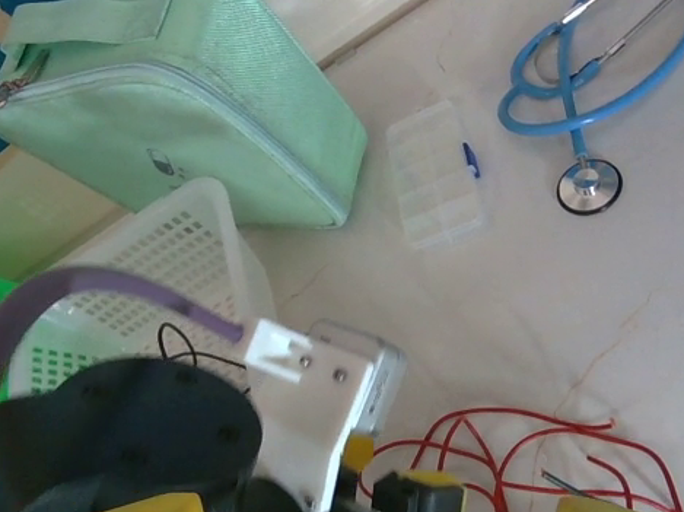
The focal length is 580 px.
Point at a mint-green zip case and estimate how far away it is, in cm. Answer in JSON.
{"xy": [158, 80], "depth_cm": 35.0}
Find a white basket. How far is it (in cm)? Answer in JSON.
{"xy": [184, 244], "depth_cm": 52.0}
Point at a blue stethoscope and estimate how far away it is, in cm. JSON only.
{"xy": [592, 183], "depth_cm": 41.4}
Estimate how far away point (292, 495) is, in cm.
22.6
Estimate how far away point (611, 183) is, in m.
0.412
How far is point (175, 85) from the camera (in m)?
0.351
